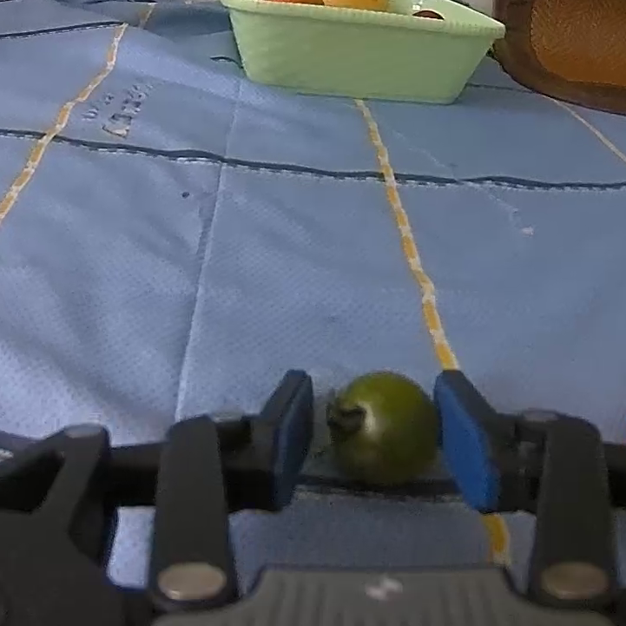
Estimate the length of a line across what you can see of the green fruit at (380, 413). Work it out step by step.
Actual size ≈ 2.6 cm
Edge pixels: (373, 373), (395, 484)
Apparent size = √((395 − 373)² + (484 − 373)²) = 113 px
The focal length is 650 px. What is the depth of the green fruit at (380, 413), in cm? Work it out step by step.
Depth = focal length × actual size / apparent size = 650 × 2.6 / 113 = 15.0 cm
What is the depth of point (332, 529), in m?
0.136
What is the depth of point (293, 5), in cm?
32.3
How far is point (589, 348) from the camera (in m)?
0.206
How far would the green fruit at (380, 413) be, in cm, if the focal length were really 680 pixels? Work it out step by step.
Depth = focal length × actual size / apparent size = 680 × 2.6 / 113 = 15.6 cm
